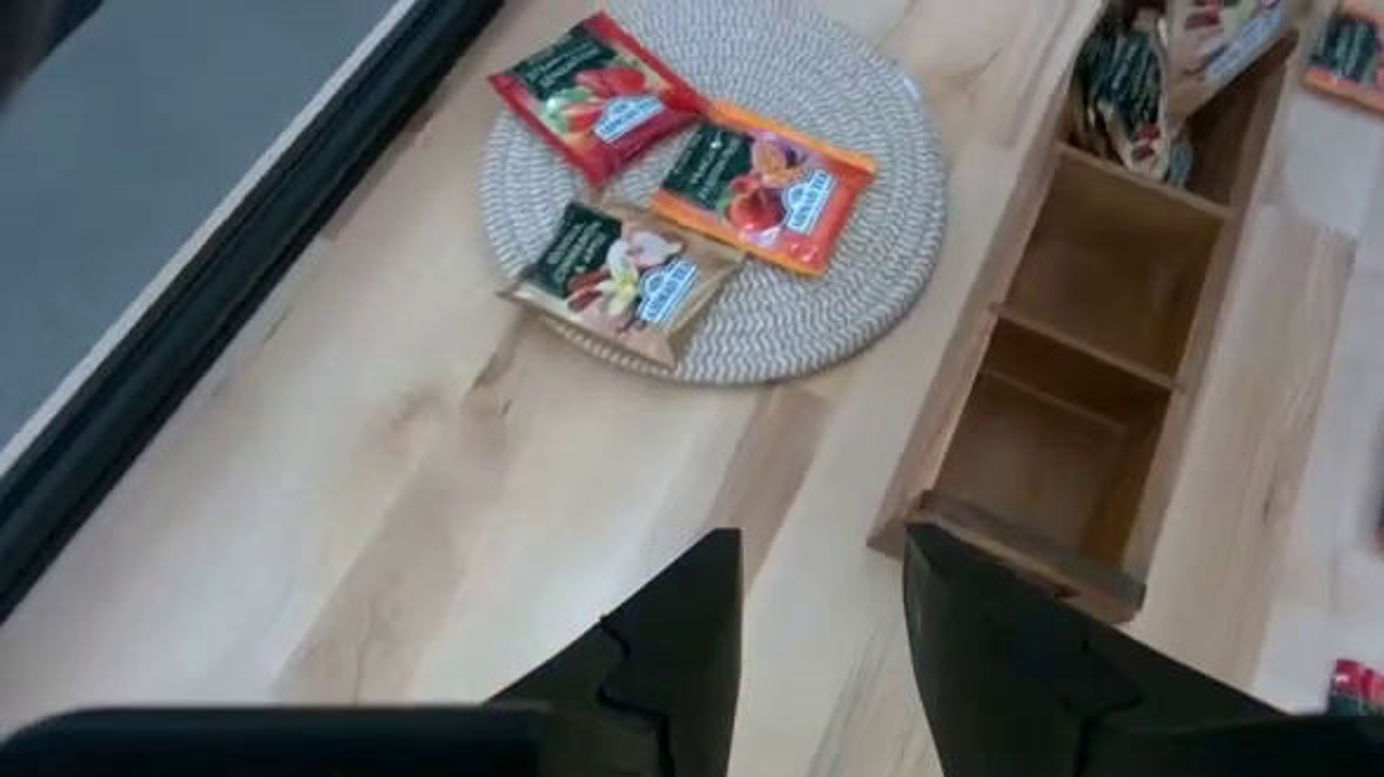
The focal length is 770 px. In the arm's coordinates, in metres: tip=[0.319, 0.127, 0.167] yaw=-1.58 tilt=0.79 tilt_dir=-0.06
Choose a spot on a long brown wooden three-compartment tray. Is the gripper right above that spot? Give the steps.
Long brown wooden three-compartment tray: at (1043, 450)
Spot straight below the gripper: (770, 699)
Offset right in the image ≈ 0.104 m
Offset up in the image ≈ 0.088 m
Image right, in the arm's axes = (cos(yaw), sin(yaw)) = (cos(-1.58), sin(-1.58)) = (-0.009, -1.000)
Image up, in the arm's axes = (-sin(yaw), cos(yaw)) = (1.000, -0.009)
Move = offset right · image right + offset up · image up = 0.104 · (-0.009, -1.000) + 0.088 · (1.000, -0.009) = (0.087, -0.105) m
New position = tip + move = (0.319, 0.127) + (0.087, -0.105) = (0.406, 0.022) m
Length of the move = √(0.087² + (-0.105)²) = 0.136 m
Lined up (within 0.02 m)? 0.136 ≥ 0.02, so no
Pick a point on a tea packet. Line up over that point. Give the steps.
Tea packet: at (629, 274)
Spot straight below the gripper: (770, 699)
Offset right in the image ≈ -0.054 m
Offset up in the image ≈ 0.154 m
Image right, in the arm's axes = (cos(yaw), sin(yaw)) = (cos(-1.58), sin(-1.58)) = (-0.009, -1.000)
Image up, in the arm's axes = (-sin(yaw), cos(yaw)) = (1.000, -0.009)
Move = offset right · image right + offset up · image up = -0.054 · (-0.009, -1.000) + 0.154 · (1.000, -0.009) = (0.154, 0.053) m
New position = tip + move = (0.319, 0.127) + (0.154, 0.053) = (0.473, 0.180) m
Length of the move = √(0.154² + 0.053²) = 0.163 m
Lined up to begin with (within 0.02 m)? 0.163 ≥ 0.02, so no
